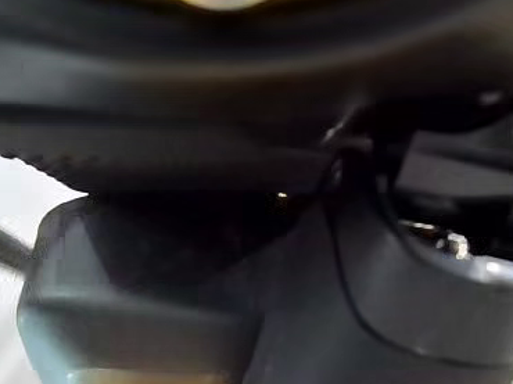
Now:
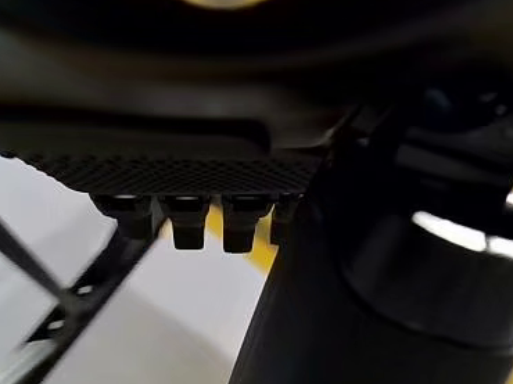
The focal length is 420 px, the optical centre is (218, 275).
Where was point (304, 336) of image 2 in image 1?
on the gripper
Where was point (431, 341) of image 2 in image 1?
on the gripper
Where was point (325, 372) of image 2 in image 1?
on the gripper
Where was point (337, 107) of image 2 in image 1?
on the gripper
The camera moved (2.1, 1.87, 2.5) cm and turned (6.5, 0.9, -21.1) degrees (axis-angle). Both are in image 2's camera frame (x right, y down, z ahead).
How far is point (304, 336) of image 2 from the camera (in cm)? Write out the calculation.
In image 1: it moves with the camera, so can't triangulate
Depth ≈ 6.2 cm
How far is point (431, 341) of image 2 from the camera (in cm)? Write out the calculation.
In image 1: it moves with the camera, so can't triangulate
Depth ≈ 5.5 cm
